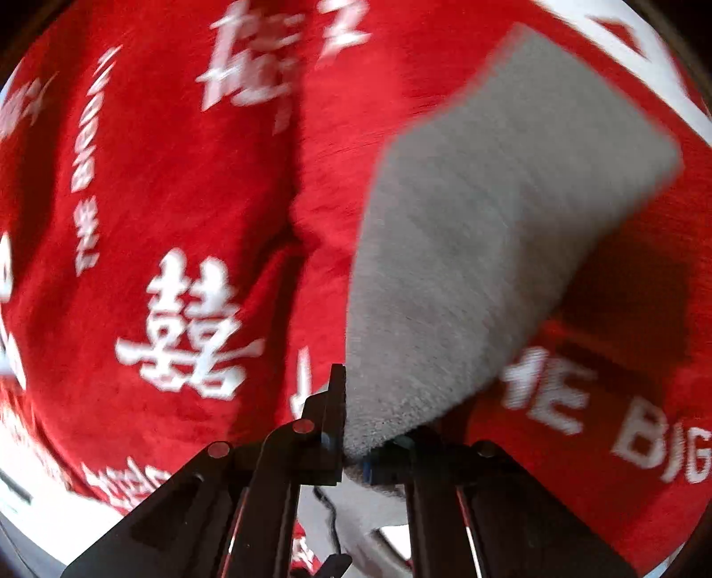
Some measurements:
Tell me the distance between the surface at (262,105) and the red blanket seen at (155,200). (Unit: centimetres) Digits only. 17.6
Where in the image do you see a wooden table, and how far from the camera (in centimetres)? no wooden table in view
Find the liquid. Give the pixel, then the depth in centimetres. liquid not found
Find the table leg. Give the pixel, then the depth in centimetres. table leg not found
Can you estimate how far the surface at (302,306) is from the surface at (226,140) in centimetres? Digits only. 22.2
